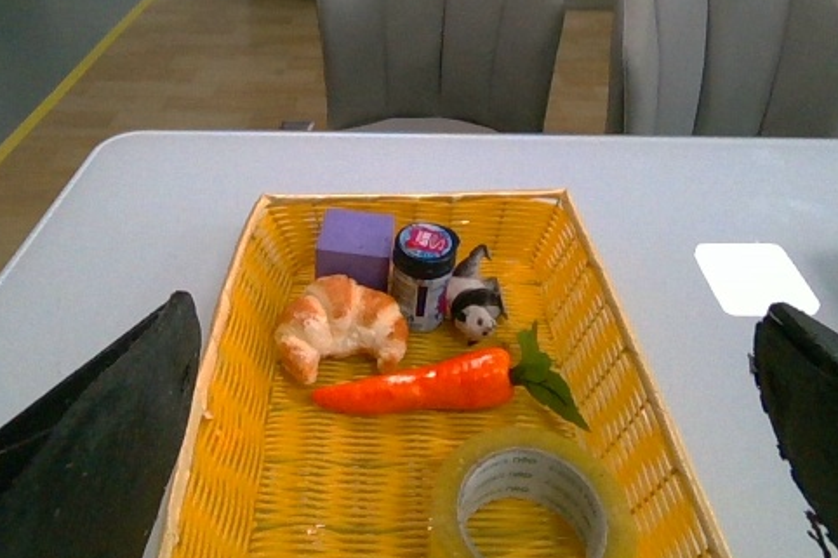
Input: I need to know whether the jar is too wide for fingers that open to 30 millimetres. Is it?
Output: yes
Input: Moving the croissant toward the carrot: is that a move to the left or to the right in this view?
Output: right
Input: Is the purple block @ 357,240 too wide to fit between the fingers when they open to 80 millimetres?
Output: no
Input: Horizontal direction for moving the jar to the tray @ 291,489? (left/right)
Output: left
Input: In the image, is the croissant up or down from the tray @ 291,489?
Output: up
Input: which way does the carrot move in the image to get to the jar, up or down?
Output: up
